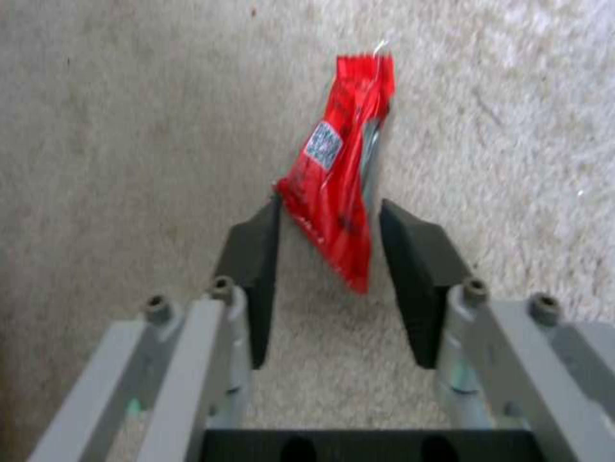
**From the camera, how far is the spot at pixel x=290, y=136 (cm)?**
14.0cm.

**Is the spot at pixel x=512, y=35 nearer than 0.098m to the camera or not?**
No.

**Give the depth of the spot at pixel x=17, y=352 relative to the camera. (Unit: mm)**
127mm.

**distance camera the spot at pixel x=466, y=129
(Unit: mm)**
141mm.

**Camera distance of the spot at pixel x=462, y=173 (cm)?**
13.8cm.

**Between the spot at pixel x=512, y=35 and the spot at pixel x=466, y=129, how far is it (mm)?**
46mm.

